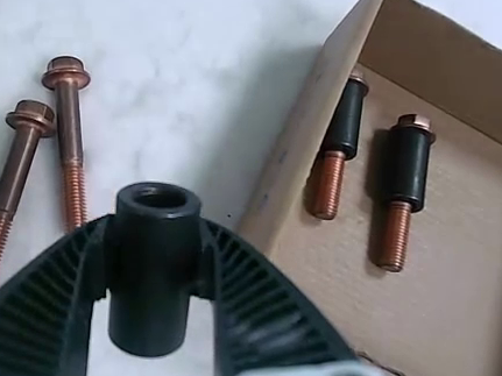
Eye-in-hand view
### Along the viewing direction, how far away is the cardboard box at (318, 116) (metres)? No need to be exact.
0.20 metres

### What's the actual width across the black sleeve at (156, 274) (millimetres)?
22 millimetres

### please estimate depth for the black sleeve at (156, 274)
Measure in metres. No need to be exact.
0.12 metres

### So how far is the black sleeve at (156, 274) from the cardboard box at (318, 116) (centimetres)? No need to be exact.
11 centimetres

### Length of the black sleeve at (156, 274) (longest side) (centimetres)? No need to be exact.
4 centimetres

